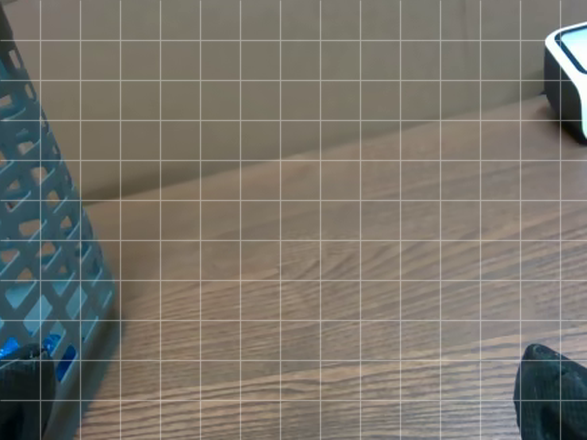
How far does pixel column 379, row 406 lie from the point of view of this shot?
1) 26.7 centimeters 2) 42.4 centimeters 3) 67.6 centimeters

1

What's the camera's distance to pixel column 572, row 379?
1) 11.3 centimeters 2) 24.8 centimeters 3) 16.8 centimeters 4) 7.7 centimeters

4

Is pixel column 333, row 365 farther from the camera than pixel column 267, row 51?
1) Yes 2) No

2

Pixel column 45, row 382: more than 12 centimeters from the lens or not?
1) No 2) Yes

1

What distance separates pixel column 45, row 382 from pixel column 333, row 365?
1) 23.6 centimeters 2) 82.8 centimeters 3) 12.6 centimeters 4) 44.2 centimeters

1

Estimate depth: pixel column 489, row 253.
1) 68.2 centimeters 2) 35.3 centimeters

2

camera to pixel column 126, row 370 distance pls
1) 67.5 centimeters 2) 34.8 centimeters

2

